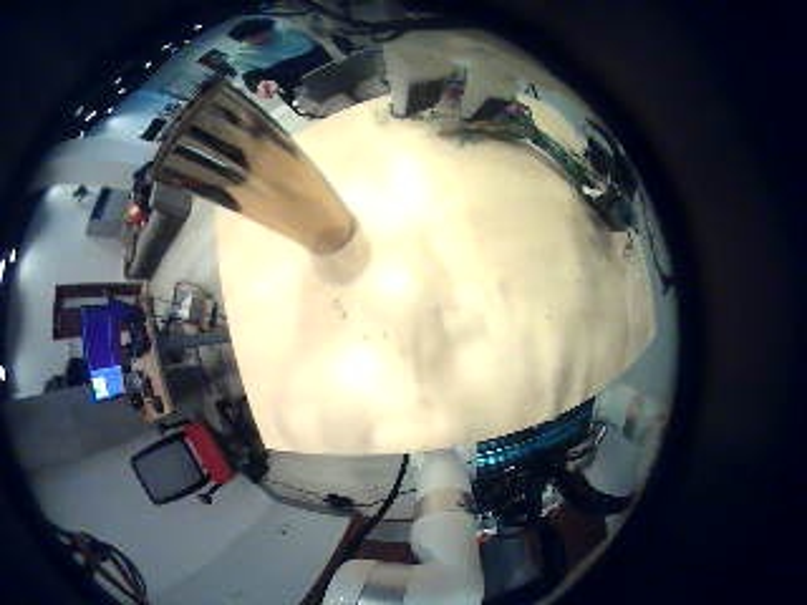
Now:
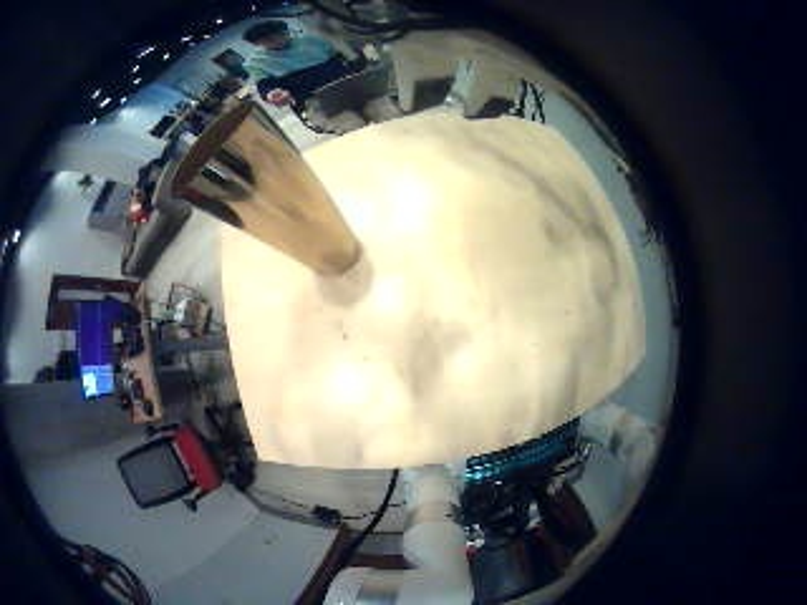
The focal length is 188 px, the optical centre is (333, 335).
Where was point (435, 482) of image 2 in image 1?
[443, 469]
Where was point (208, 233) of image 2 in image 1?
[207, 230]
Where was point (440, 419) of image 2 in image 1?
[448, 401]
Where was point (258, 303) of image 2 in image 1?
[258, 290]
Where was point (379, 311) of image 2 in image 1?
[380, 289]
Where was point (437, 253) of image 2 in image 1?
[438, 227]
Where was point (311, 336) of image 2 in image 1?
[312, 319]
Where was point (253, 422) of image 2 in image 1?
[256, 409]
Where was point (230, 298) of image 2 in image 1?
[227, 283]
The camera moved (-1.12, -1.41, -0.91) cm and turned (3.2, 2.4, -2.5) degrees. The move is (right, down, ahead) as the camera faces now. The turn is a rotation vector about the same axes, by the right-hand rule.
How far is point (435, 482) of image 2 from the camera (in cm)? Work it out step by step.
In image 1: (443, 469)
Lens distortion: too large to triangulate
Depth by eye ~ 25.7 cm
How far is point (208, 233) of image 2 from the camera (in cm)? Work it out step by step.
In image 1: (207, 230)
Lens distortion: too large to triangulate
Depth by eye ~ 161.9 cm
